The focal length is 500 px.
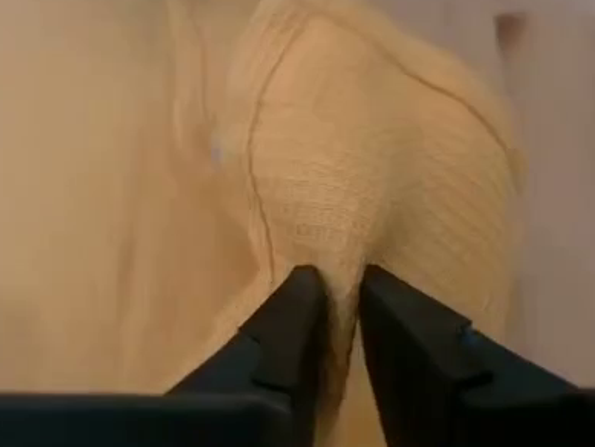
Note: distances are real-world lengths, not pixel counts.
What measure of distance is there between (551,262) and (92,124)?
0.664 feet

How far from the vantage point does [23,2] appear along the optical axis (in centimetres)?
27.1

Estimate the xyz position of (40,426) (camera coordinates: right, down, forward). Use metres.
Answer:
(-0.019, 0.015, 0.036)

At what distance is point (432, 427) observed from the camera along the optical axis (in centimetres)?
6.6

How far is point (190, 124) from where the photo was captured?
0.222m

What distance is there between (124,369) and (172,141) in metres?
0.099

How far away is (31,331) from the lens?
7.27 inches

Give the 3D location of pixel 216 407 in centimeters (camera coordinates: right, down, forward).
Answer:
(-0.6, 1.3, 3.5)

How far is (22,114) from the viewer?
23.4 centimetres

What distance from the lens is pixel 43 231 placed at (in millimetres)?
203

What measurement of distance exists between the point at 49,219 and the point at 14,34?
0.124 metres

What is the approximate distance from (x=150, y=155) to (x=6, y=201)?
6.5 centimetres

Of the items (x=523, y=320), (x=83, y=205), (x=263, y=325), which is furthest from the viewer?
(x=83, y=205)

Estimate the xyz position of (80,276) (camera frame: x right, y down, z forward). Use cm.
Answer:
(-8.5, 2.1, 19.3)

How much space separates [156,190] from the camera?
0.682 feet

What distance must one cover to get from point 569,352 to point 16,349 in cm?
19.6

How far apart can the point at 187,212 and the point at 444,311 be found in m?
0.141

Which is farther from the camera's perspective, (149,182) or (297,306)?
(149,182)

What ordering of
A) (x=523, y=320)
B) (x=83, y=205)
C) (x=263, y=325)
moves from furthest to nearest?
(x=83, y=205) → (x=523, y=320) → (x=263, y=325)

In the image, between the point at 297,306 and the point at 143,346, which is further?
the point at 143,346

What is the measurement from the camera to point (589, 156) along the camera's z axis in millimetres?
200

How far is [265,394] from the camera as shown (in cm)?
5.7

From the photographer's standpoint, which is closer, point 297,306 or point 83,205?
point 297,306
